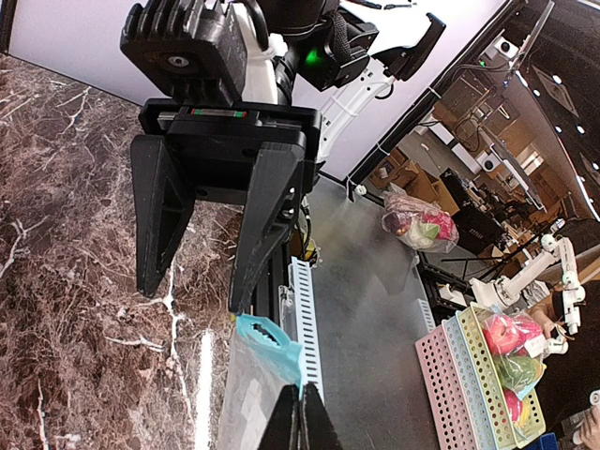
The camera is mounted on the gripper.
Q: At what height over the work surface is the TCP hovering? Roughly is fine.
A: roughly 11 in
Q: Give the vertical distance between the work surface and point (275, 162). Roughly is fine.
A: roughly 12 in
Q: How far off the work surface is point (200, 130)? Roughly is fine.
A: roughly 11 in
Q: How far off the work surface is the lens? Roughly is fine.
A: roughly 15 in
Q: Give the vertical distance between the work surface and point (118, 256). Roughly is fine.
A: roughly 0 in
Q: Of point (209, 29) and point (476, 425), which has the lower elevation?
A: point (476, 425)
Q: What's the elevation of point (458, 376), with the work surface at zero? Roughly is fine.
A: roughly 3 in
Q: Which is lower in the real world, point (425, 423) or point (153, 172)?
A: point (425, 423)
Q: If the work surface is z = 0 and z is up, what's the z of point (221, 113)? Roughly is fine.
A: roughly 12 in
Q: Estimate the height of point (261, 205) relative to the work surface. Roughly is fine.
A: roughly 11 in
